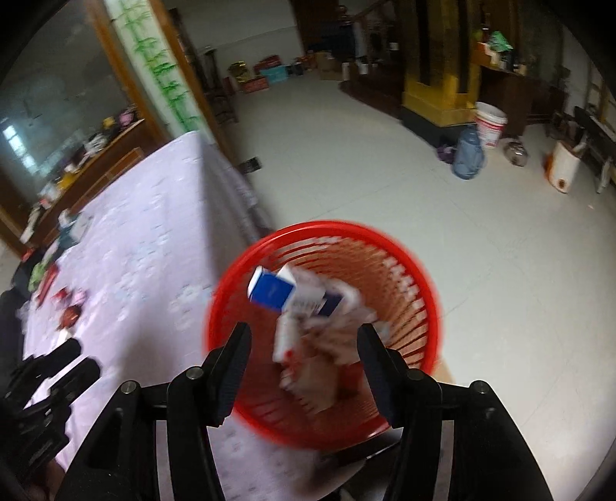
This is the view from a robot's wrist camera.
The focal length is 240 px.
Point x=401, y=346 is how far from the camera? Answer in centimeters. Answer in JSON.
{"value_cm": 21.5}
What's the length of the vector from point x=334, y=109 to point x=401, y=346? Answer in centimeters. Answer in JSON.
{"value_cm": 249.9}
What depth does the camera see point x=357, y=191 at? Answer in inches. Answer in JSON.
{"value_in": 52.7}
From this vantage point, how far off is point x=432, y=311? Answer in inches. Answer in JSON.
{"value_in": 6.6}
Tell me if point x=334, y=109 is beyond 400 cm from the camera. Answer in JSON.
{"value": false}
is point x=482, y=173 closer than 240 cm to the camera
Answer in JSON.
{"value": true}
